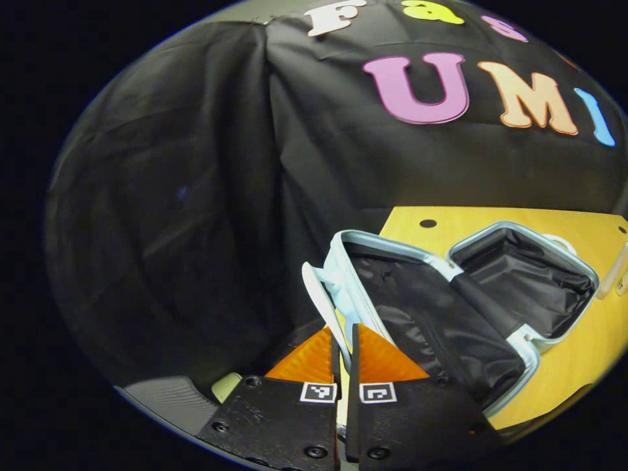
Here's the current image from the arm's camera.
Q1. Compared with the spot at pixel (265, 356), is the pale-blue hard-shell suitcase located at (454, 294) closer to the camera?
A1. Yes.

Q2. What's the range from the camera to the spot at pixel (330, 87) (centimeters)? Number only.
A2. 57.9

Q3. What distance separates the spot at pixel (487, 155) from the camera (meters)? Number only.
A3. 0.440

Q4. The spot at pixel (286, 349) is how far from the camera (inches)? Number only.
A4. 34.0

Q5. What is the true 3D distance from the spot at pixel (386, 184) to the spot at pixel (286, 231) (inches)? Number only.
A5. 17.8

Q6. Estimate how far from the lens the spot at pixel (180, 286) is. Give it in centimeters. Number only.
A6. 50.1

